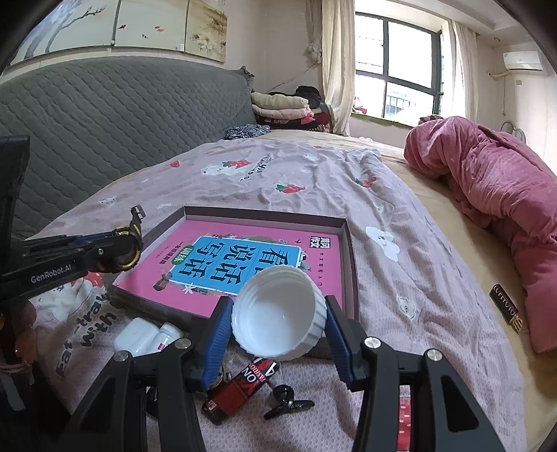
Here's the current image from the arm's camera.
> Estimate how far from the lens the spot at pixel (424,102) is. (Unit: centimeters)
250.5 cm
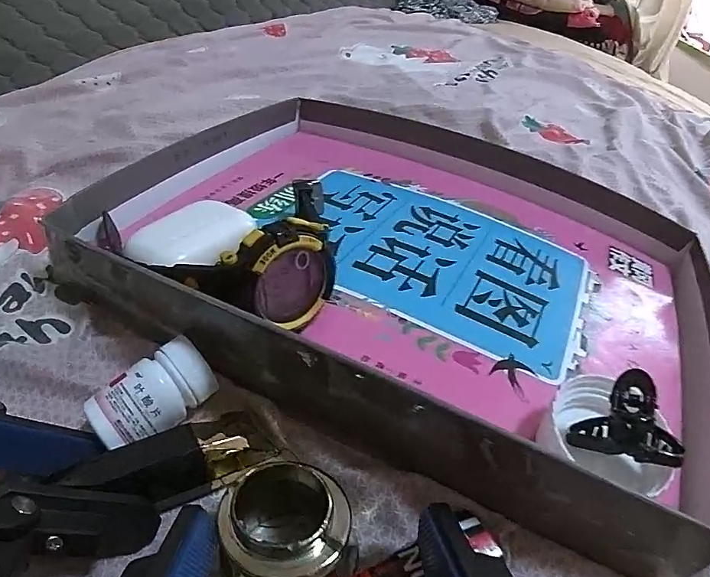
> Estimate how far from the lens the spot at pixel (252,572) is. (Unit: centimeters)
9.8 cm
